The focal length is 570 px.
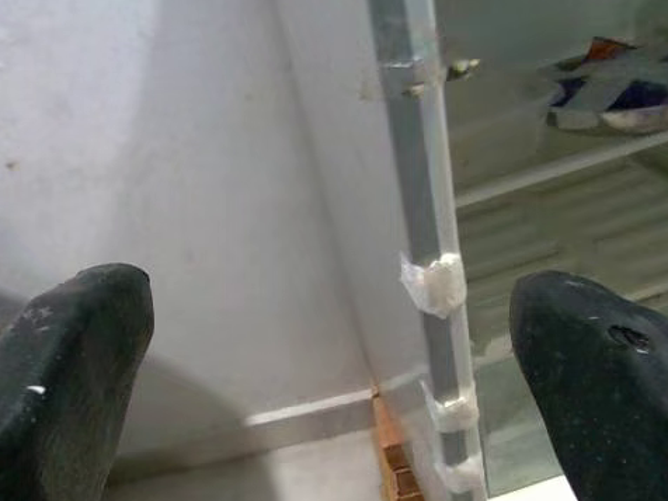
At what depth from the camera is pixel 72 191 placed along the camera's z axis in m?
0.728

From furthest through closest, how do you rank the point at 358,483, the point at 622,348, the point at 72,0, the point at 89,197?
the point at 358,483
the point at 89,197
the point at 72,0
the point at 622,348

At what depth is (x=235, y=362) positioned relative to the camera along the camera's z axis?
0.912 metres

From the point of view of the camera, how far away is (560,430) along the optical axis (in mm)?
86

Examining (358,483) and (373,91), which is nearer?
(373,91)

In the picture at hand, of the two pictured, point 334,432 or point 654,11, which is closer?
point 654,11

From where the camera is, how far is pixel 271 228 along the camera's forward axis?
0.806 metres

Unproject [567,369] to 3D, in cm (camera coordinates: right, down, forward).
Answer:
(3.4, 1.7, 8.3)

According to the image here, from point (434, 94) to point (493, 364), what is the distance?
0.306 meters

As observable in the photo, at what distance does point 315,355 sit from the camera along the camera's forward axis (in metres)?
0.929

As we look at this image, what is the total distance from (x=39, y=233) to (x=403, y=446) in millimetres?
577

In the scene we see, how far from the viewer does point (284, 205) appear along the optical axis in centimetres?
79.1

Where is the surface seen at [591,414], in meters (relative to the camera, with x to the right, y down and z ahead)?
(0.035, 0.022, 0.078)

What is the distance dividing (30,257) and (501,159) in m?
0.647

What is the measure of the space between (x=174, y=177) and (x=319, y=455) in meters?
0.552

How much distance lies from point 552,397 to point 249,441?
3.197ft

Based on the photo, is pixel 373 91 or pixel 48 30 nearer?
pixel 373 91

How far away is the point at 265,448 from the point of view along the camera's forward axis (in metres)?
1.005

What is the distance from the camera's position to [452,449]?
1.465 ft

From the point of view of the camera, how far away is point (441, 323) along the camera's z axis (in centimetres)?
37.5

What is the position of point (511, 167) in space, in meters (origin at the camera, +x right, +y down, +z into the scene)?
(0.141, -0.066, 0.459)

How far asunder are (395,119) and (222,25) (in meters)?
0.443

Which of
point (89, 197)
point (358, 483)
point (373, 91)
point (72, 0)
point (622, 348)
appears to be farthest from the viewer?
point (358, 483)
